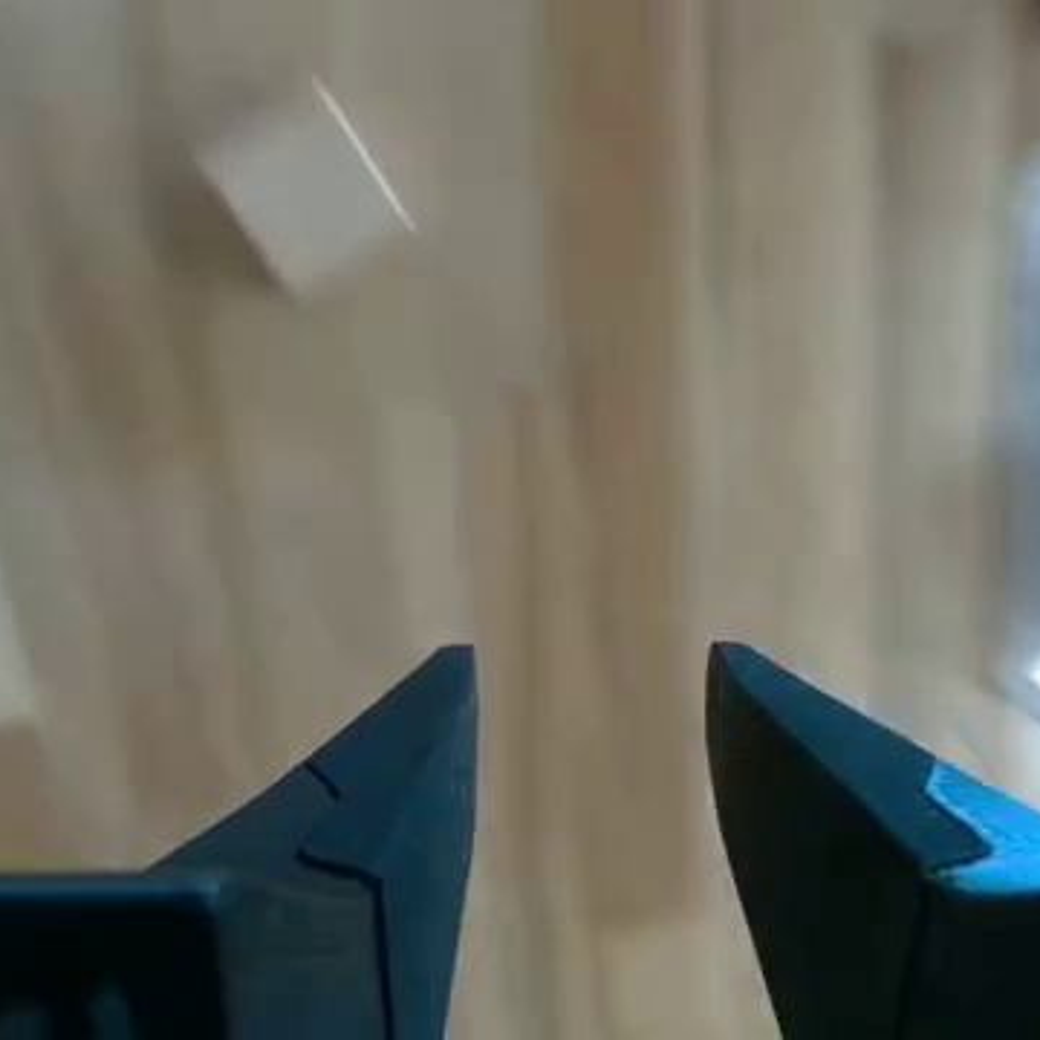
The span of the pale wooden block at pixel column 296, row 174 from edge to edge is 3 centimeters.
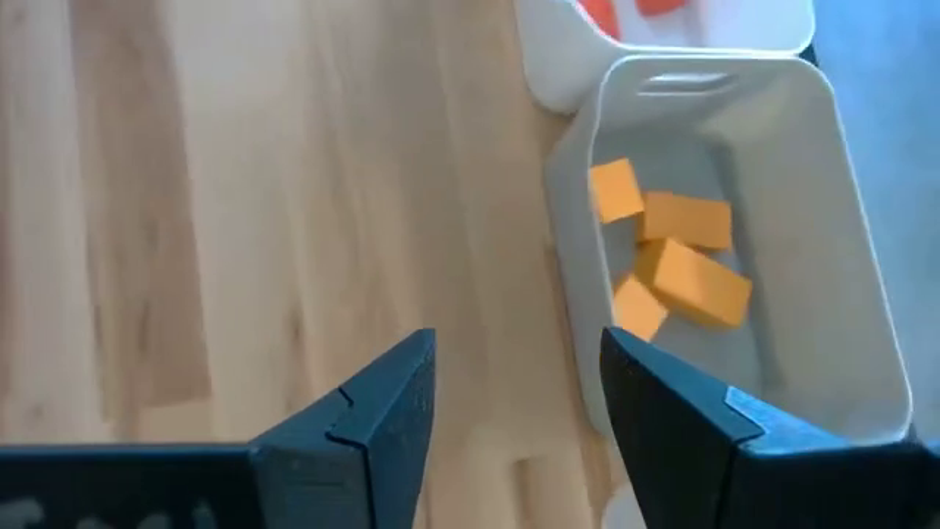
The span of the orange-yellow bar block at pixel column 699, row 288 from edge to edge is 3 centimeters.
